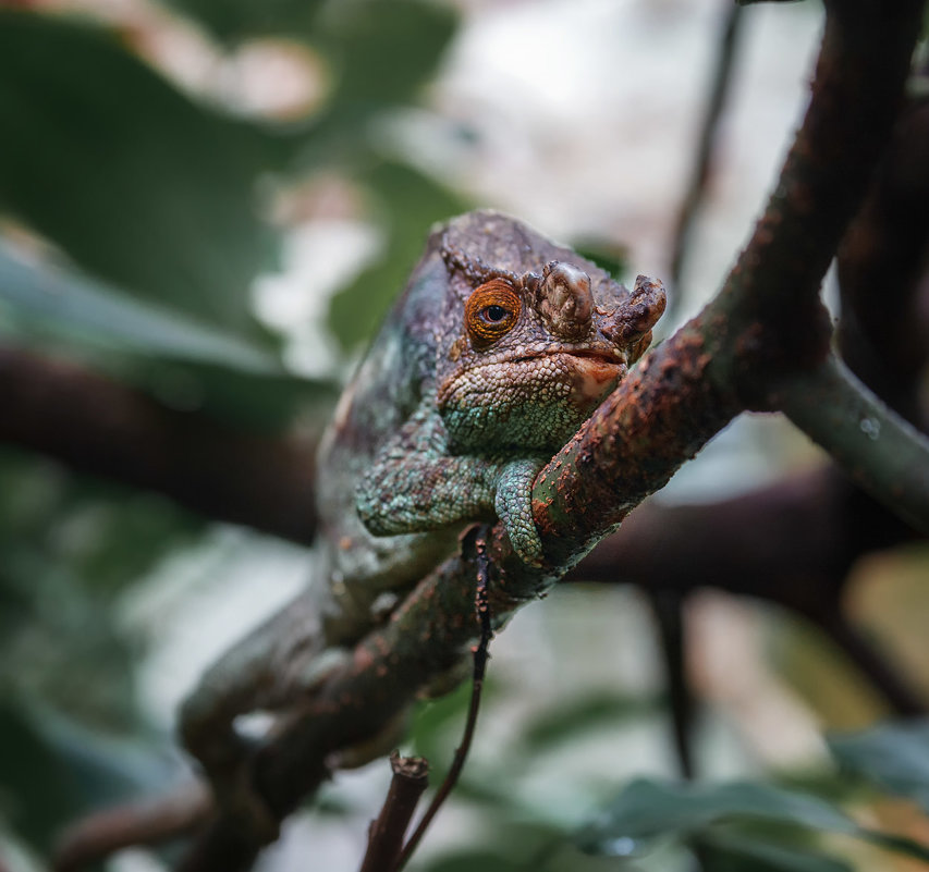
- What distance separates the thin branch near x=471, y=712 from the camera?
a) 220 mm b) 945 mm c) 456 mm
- c)
